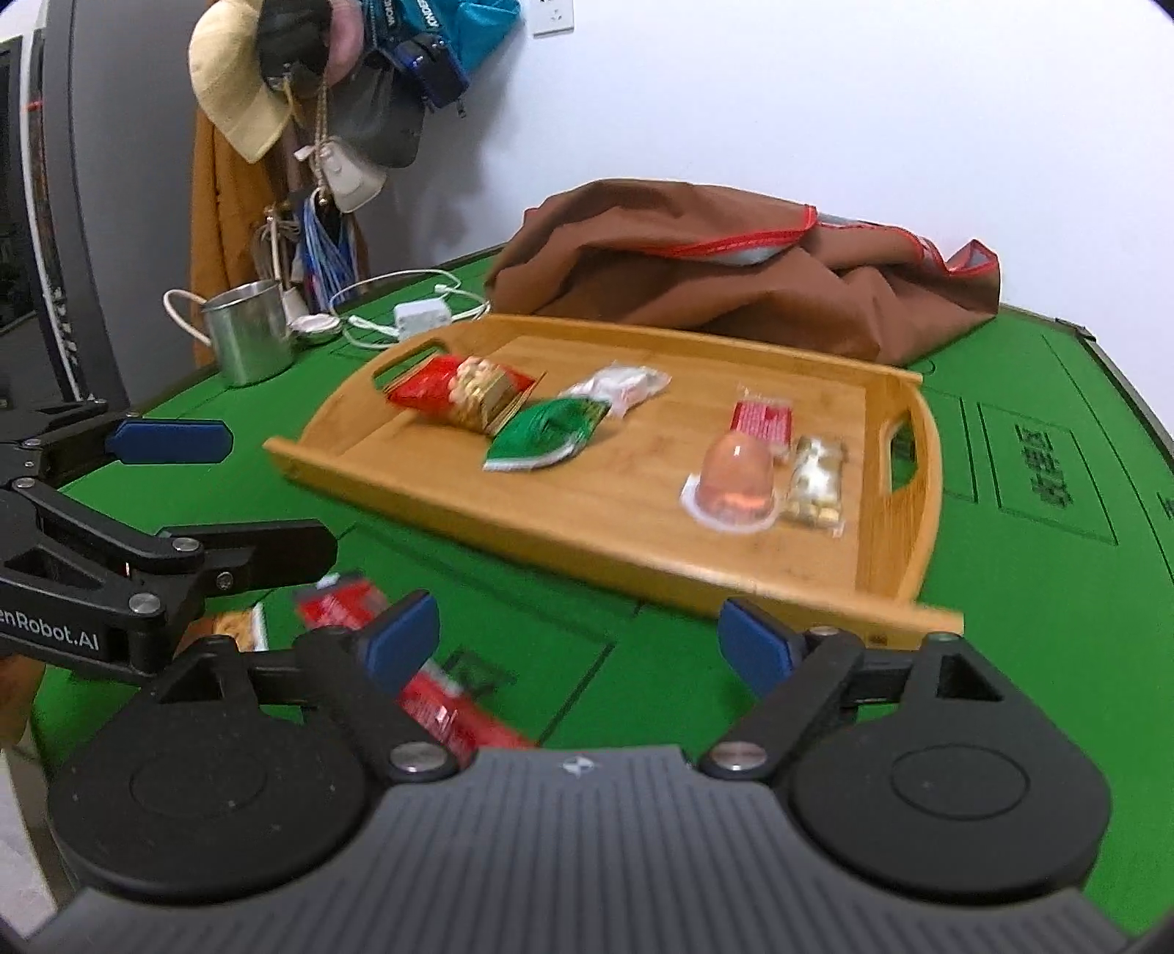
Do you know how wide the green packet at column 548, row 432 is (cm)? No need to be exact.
4 cm
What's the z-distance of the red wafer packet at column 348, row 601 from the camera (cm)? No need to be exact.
21 cm
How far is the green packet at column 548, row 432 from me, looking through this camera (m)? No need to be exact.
0.29 m
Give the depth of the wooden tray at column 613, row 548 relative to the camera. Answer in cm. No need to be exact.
21 cm
